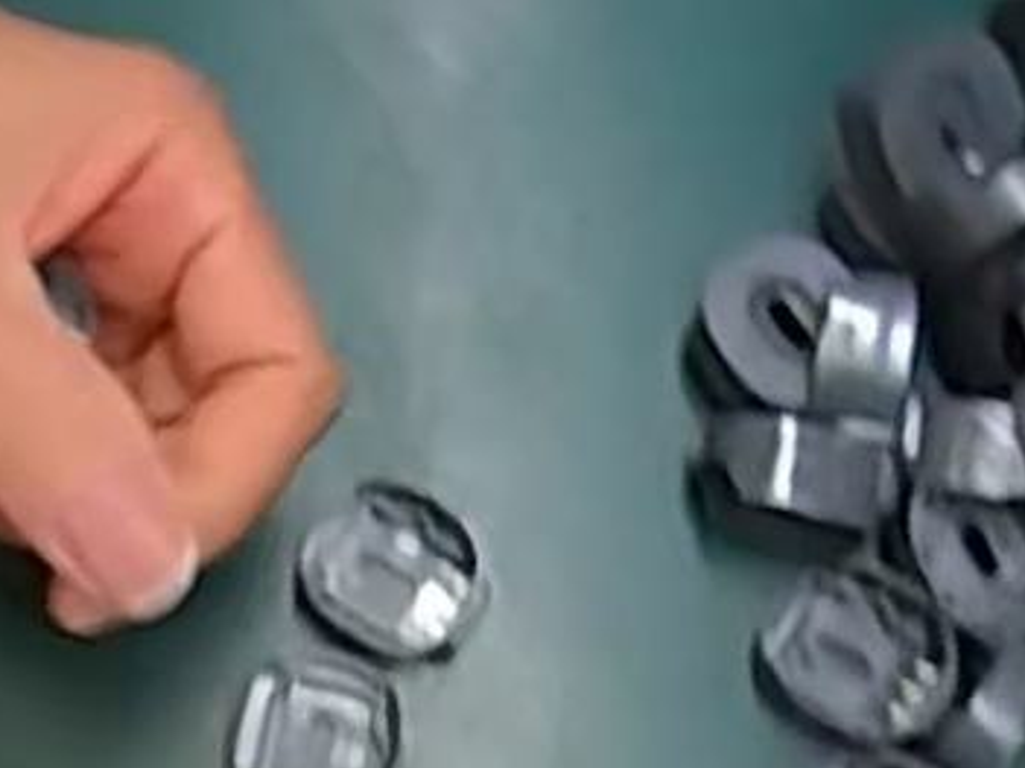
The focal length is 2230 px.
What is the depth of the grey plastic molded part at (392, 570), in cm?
35.0
